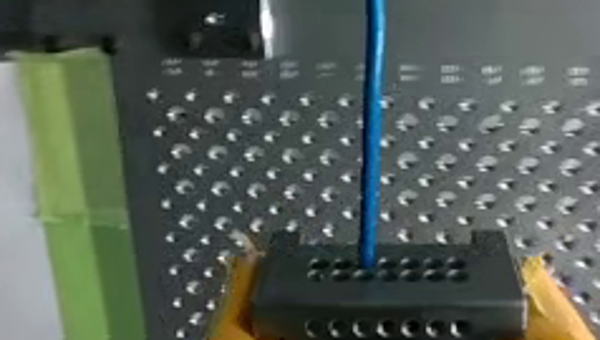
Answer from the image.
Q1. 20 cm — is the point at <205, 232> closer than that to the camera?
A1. No.

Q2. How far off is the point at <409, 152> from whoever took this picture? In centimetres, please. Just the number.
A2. 37.7

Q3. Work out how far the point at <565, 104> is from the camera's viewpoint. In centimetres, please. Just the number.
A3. 35.0

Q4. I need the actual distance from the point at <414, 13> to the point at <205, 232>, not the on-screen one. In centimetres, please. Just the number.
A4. 16.4

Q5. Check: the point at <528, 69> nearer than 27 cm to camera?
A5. No.

